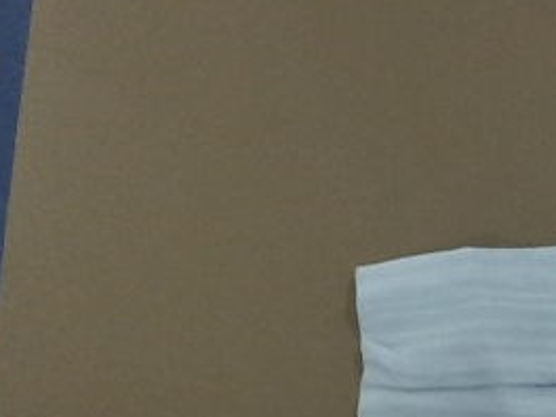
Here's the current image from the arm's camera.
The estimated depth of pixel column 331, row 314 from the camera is 7.7 in.
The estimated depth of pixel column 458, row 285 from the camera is 7.6 in.
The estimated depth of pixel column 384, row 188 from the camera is 7.9 in.
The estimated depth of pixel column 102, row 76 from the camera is 8.6 in.
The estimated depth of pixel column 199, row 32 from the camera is 8.6 in.
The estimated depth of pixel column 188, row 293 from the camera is 7.9 in.
